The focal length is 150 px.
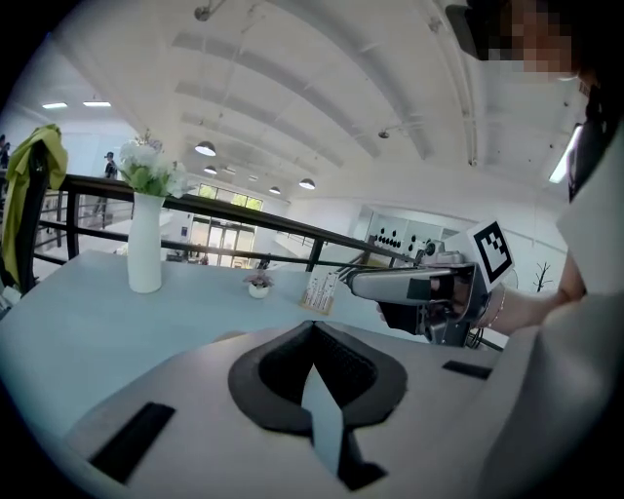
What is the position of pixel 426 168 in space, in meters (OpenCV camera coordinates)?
(2.927, -2.095, 2.953)

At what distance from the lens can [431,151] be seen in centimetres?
252.8

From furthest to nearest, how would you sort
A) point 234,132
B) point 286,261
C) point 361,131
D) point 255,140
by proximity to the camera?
point 255,140 > point 234,132 > point 361,131 > point 286,261

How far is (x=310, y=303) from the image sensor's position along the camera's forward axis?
0.46 m

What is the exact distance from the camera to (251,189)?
230.92 inches

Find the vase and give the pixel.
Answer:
(143, 244)

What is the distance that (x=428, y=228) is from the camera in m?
4.08

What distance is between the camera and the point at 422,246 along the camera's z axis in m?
4.20

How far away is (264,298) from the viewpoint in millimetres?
438

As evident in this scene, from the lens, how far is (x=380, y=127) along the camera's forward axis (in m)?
2.54

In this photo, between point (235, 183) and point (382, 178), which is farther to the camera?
point (235, 183)

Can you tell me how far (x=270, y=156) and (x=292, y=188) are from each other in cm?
176.3

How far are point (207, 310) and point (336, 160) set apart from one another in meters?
5.33

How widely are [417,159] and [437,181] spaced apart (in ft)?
2.54

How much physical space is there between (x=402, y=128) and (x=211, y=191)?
6710 millimetres

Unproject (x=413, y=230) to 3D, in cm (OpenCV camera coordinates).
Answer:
(342.7, -63.4, 441.5)

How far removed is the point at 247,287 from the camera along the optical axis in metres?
0.47

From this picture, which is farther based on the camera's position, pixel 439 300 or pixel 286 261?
pixel 286 261
